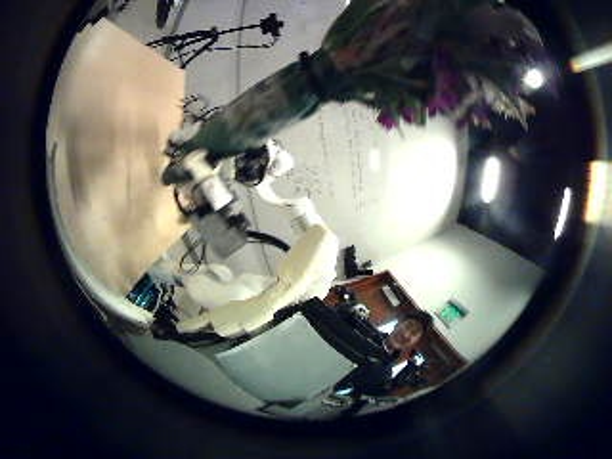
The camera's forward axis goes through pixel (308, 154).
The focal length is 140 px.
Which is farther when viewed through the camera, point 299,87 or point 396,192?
point 396,192

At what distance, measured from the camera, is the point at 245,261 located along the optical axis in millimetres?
1077

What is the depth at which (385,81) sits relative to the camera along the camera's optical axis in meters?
0.063

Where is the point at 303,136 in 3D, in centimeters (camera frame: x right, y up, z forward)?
(-3.7, 13.7, 107.0)

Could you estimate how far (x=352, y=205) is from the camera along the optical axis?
1146mm

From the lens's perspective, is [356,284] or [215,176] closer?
[215,176]

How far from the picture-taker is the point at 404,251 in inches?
49.93

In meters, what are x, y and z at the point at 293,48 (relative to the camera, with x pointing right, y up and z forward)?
(-0.119, 0.872, 1.014)

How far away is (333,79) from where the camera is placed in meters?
0.076

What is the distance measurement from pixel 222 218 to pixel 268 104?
0.461ft

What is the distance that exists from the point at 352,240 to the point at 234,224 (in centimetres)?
132.7

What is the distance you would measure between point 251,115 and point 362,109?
45.64 inches

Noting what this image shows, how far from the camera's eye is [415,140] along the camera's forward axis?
116.9 centimetres

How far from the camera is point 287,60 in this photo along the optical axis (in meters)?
1.021

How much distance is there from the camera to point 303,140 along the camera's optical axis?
1071 millimetres

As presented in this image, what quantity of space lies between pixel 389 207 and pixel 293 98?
4.724 ft

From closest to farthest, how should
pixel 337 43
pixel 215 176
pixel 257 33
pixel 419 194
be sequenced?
pixel 337 43 → pixel 215 176 → pixel 257 33 → pixel 419 194

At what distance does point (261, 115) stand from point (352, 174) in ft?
3.664

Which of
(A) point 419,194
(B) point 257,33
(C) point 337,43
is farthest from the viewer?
(A) point 419,194

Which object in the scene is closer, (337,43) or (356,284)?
(337,43)

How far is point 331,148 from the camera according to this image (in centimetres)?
109.0

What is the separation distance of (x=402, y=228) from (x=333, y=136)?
1216 millimetres

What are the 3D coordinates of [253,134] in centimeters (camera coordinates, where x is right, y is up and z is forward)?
(-3.9, 1.5, 10.0)
